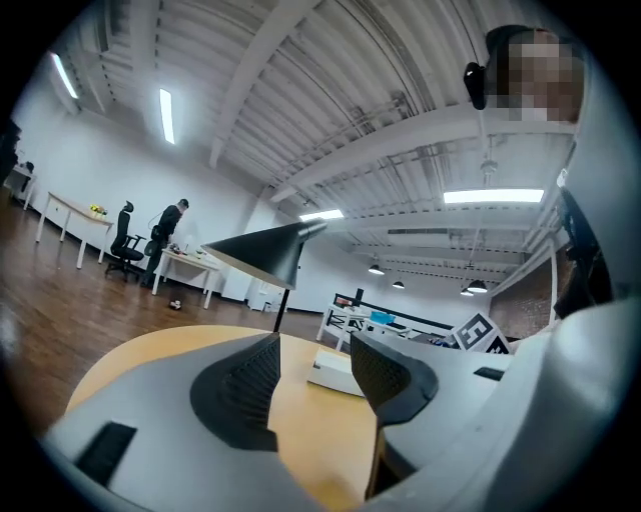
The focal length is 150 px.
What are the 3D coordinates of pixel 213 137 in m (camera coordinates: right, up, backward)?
(-2.039, 2.260, -2.135)

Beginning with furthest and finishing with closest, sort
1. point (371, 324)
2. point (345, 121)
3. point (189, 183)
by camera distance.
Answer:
point (189, 183) > point (371, 324) > point (345, 121)

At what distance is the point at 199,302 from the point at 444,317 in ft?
21.616

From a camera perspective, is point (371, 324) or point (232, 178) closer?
point (371, 324)

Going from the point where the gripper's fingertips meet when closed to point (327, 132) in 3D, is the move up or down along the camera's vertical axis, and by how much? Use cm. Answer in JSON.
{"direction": "up", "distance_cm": 173.8}

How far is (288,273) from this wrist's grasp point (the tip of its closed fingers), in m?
0.126

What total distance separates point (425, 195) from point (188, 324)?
4.017 meters

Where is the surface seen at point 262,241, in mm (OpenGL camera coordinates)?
(-79, 17, -206)

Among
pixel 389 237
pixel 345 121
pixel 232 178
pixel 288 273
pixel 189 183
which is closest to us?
pixel 288 273

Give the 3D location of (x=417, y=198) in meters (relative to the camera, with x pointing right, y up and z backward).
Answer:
(1.751, 0.985, -2.332)

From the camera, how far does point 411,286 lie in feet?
15.908

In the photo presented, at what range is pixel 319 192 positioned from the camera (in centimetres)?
323.3

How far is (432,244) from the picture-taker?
3.008m

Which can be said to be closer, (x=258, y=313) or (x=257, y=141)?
(x=257, y=141)

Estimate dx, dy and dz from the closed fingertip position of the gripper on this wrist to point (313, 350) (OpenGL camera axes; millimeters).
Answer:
(-34, -448, -589)

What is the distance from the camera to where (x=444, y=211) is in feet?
7.481

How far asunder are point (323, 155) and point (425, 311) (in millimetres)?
5538

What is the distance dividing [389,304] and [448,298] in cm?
205.5

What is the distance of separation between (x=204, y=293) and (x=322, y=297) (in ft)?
11.488

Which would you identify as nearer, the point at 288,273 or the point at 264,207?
the point at 288,273

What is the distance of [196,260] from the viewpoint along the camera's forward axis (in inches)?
85.01

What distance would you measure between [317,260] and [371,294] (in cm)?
229.3

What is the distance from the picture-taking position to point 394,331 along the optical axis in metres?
1.755

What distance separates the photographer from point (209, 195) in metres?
2.697

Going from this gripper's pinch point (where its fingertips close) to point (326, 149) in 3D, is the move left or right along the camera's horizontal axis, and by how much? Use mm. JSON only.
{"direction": "right", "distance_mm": 101}

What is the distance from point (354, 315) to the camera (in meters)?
2.352

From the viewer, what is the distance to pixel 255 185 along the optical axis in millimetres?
3357
